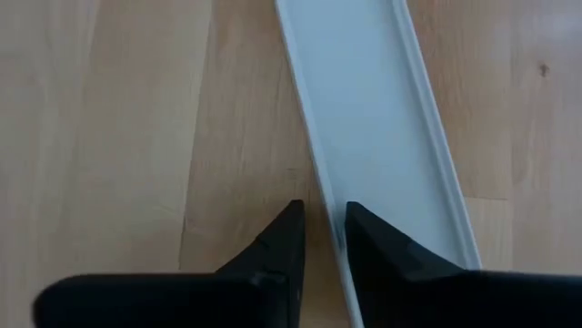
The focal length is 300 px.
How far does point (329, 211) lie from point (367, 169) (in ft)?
0.07

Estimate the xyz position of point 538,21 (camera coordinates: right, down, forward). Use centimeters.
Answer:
(11.0, -6.4, 13.2)

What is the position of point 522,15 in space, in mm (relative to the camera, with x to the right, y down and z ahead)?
(102, -67, 132)

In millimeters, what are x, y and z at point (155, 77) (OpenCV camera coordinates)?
(-54, -34, 115)

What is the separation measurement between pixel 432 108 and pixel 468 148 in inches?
0.86

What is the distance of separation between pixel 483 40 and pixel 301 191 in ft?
0.34

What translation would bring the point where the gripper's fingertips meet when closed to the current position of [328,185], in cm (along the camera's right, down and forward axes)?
(0.3, -1.1, 0.3)

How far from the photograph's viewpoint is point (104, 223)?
4.23 inches

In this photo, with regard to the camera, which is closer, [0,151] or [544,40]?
[0,151]

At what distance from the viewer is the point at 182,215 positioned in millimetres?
110

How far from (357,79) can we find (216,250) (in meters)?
0.09

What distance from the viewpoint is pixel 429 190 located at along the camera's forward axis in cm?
11.5

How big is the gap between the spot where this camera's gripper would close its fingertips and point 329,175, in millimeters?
15

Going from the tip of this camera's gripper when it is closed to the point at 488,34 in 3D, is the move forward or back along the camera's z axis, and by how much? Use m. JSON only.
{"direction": "forward", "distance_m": 0.020}

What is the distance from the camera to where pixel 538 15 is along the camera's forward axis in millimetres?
132

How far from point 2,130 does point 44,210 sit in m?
0.03

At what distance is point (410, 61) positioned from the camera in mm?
124

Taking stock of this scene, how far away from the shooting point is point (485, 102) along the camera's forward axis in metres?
0.12

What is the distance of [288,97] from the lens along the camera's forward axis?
0.389 ft

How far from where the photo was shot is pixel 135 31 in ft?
0.38

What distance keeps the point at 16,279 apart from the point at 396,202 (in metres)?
0.14

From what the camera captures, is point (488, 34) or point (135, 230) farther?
point (488, 34)

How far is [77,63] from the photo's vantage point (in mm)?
114

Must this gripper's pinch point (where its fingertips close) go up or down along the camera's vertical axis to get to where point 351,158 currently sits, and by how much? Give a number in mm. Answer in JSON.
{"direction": "up", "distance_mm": 21}

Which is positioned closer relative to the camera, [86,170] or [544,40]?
[86,170]
